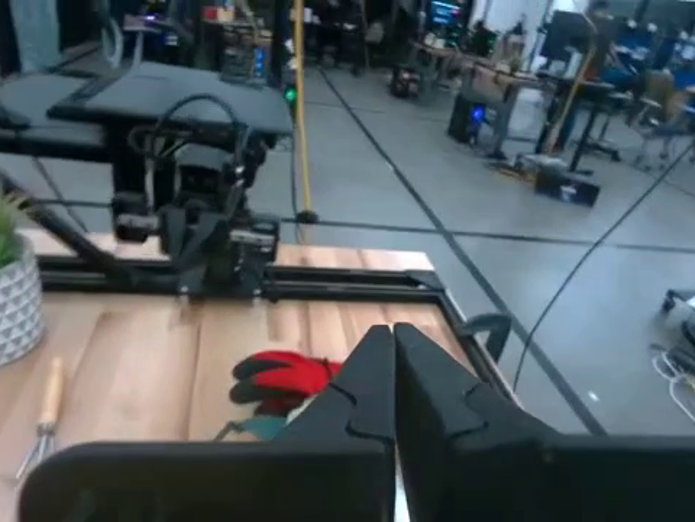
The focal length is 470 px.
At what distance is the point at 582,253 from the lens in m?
3.305

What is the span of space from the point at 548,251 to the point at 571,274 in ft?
1.586

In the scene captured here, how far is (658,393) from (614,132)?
509.0 centimetres

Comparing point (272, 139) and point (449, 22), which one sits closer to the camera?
point (272, 139)

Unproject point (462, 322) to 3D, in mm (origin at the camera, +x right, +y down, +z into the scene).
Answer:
(185, 99, 754)

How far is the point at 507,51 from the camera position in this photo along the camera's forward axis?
5.163 metres

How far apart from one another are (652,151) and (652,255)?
3.404 metres

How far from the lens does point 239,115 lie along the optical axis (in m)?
1.142

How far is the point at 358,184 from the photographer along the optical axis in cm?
374.1

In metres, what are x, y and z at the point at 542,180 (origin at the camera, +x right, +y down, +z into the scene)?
(1.776, -0.733, 4.273)

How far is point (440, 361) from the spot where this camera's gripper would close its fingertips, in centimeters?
2.7

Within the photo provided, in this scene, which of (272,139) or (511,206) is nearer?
(272,139)

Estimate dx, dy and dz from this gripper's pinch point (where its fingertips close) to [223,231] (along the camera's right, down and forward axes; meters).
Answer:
(-0.145, -0.051, 0.399)

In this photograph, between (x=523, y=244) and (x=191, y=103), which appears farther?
(x=523, y=244)

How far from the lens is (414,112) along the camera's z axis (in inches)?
252.23

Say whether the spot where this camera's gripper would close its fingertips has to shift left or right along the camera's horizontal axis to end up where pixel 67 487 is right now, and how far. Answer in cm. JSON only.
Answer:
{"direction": "left", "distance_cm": 3.2}

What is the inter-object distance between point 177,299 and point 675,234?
440.8cm

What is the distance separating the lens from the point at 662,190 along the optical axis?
5.009m

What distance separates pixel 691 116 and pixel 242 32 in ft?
18.560

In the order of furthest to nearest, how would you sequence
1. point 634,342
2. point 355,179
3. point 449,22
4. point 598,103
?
point 449,22 > point 598,103 > point 355,179 > point 634,342

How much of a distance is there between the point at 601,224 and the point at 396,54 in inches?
154.46

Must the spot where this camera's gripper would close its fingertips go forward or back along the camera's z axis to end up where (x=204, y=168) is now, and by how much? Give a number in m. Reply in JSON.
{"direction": "forward", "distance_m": 0.391}

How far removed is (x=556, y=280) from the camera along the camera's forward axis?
9.427 ft

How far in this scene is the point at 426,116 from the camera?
6299 mm

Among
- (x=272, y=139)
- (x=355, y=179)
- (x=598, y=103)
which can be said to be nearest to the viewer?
(x=272, y=139)

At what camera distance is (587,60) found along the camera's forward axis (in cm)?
401.9

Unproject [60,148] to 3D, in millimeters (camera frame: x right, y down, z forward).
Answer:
(-639, -249, 1038)
